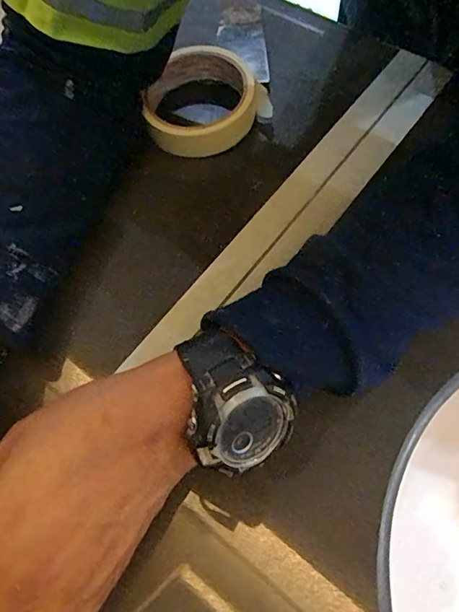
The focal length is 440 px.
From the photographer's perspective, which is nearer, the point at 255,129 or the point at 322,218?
the point at 322,218

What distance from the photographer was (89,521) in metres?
0.188

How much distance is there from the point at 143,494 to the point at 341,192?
249 millimetres

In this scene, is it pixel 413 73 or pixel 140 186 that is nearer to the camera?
pixel 140 186

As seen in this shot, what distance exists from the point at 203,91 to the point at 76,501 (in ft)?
1.090

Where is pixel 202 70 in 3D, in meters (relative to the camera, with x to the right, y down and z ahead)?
(-0.023, -0.200, 0.374)

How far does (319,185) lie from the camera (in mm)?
335

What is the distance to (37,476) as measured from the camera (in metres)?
0.180

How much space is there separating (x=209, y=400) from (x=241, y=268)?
0.460 ft

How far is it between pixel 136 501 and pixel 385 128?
32.5 centimetres

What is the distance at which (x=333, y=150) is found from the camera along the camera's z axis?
34.7 centimetres

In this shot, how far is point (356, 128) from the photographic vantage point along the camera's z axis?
1.167ft

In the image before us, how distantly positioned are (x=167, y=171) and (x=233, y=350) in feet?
0.655

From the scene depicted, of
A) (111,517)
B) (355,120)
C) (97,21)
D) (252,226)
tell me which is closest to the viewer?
(111,517)

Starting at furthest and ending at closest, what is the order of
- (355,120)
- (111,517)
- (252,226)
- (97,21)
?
(355,120) > (252,226) > (97,21) > (111,517)

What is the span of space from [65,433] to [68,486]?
0.071 feet

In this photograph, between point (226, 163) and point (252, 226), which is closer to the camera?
point (252, 226)

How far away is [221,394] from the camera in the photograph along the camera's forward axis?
189 mm

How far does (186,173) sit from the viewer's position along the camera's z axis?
1.157 ft

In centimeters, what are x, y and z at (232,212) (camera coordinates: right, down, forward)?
(0.3, -7.7, 36.4)

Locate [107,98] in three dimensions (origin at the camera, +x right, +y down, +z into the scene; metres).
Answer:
(-0.086, -0.147, 0.312)

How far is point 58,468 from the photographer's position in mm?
182

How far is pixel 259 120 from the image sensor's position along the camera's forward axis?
36.1 centimetres
